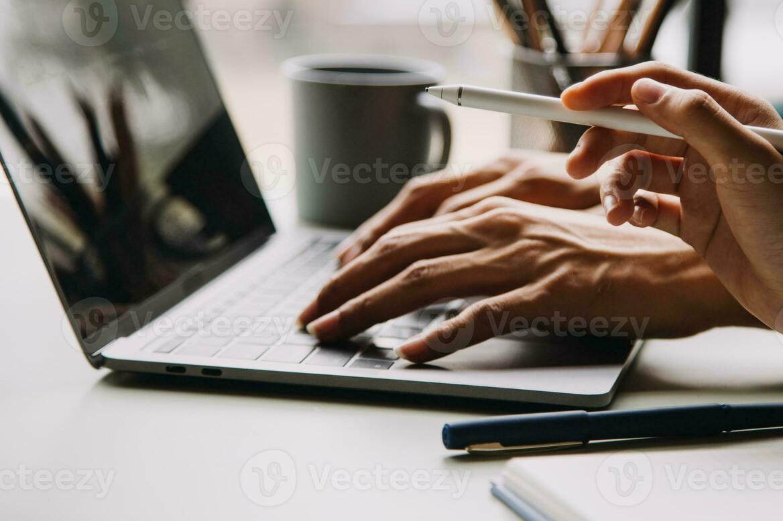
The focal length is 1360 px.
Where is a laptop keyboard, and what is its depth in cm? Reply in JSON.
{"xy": [277, 315], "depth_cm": 61.5}
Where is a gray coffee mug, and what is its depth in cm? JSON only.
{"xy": [360, 130], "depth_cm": 75.8}
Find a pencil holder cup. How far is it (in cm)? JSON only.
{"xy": [553, 85], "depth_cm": 77.1}
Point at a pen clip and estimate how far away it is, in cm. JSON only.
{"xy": [519, 449], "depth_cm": 51.7}
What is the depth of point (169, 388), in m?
0.560
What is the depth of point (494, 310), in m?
0.583
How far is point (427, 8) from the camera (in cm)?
104.1
